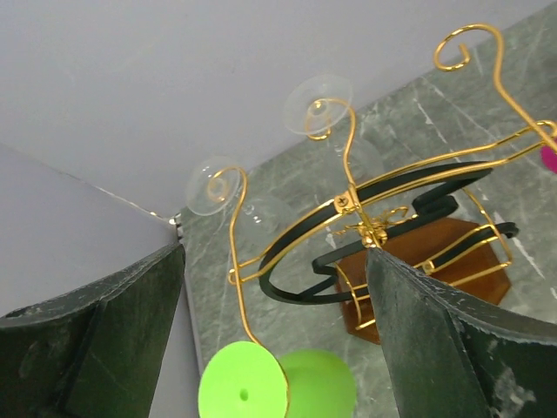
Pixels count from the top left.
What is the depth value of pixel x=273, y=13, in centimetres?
44 centimetres.
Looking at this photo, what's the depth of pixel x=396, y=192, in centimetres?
23 centimetres.
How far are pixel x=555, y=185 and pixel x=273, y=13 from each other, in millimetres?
432 millimetres.
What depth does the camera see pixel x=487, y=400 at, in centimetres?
7 centimetres.
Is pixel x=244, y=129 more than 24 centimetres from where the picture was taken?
Yep.
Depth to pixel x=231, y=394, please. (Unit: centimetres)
25 centimetres.
